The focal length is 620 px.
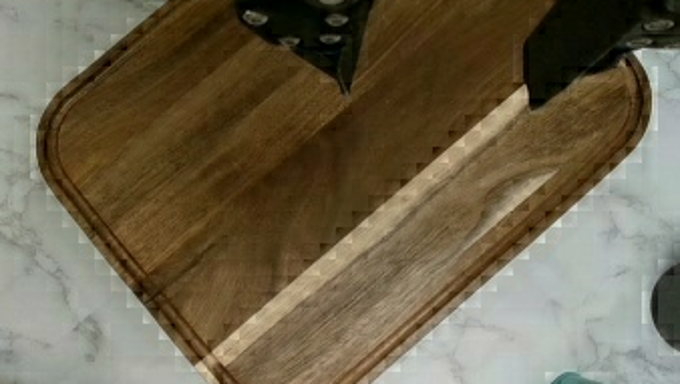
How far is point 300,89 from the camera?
46.4 centimetres

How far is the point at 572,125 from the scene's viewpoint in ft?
1.52

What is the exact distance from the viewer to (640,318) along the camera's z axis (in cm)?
44.8

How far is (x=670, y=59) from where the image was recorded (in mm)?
473

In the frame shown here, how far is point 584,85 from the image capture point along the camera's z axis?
0.47m

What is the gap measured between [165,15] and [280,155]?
0.460 feet

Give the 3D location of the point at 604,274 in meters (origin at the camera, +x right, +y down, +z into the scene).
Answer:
(0.190, 0.059, 0.453)

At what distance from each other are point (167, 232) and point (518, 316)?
25.9 cm

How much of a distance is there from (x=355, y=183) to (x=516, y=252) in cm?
12.6

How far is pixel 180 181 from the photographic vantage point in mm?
453

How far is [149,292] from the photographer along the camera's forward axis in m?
0.44

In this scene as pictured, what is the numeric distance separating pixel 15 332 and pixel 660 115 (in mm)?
501

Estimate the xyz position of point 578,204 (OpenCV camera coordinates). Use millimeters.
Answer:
(173, 9, 458)

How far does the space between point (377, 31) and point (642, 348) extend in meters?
0.30

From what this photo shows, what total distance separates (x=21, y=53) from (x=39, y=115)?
0.167 ft

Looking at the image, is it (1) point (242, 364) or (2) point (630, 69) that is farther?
(2) point (630, 69)

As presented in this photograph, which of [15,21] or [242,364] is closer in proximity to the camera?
[242,364]

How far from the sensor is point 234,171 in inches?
17.87

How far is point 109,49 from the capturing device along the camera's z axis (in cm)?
46.8

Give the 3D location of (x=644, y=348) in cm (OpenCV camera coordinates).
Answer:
(21.5, 11.1, 44.5)
